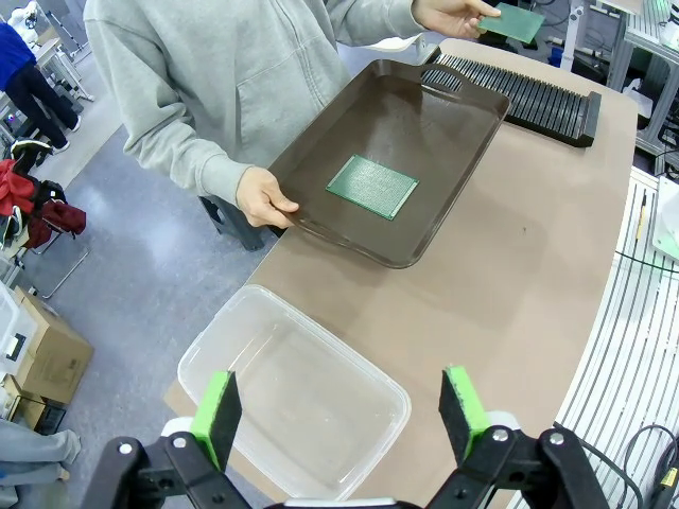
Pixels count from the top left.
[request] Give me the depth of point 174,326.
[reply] Maybe 1.722 meters.
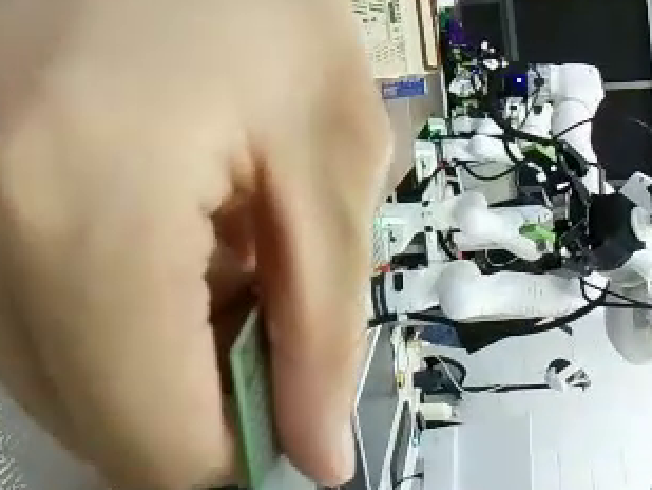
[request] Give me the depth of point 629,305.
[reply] Maybe 0.842 meters.
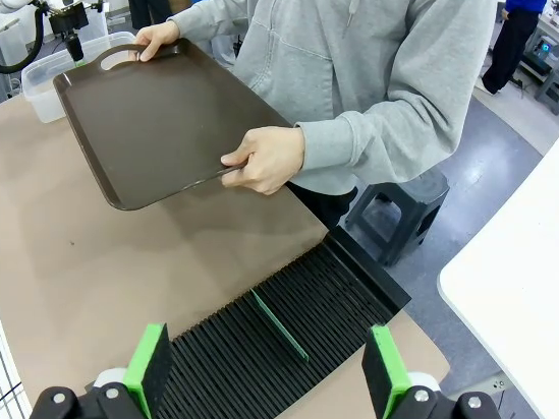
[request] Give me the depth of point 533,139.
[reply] Maybe 2.611 meters.
